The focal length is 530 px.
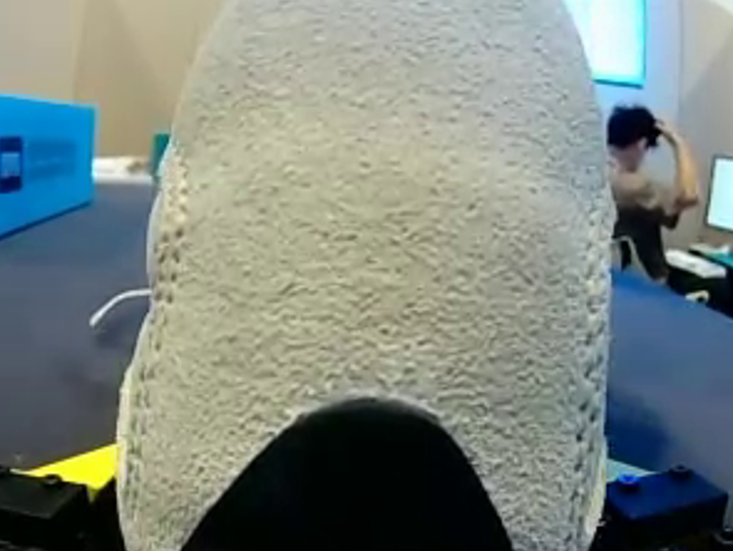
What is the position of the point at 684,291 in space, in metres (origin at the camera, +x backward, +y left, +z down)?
(-1.829, -1.272, 0.081)

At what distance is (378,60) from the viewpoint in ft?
0.198

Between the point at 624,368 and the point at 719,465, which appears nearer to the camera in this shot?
the point at 719,465

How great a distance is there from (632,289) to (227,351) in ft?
1.487

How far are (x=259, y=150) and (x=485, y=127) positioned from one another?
0.028 m

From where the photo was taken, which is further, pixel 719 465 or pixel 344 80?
pixel 719 465

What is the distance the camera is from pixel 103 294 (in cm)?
30.8

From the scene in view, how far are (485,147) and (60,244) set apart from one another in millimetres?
467

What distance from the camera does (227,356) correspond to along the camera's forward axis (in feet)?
0.198

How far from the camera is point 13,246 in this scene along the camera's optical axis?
0.397 m

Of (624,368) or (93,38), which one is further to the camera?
(93,38)

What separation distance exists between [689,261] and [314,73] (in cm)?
239.5

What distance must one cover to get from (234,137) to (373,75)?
0.062 feet

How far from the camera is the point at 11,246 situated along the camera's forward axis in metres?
0.396

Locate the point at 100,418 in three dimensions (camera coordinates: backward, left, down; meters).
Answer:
(-0.171, 0.097, 0.054)

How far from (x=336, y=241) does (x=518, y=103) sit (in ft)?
0.095

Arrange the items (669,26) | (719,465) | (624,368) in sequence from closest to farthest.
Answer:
1. (719,465)
2. (624,368)
3. (669,26)

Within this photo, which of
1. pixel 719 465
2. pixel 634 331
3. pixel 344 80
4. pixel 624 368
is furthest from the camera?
pixel 634 331

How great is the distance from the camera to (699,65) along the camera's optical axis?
2.179 m

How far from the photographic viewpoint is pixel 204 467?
2.32 inches

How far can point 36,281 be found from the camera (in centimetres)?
31.3

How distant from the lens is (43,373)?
0.638 feet

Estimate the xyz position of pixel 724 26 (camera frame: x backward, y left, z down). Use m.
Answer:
(-2.171, -2.009, -1.338)
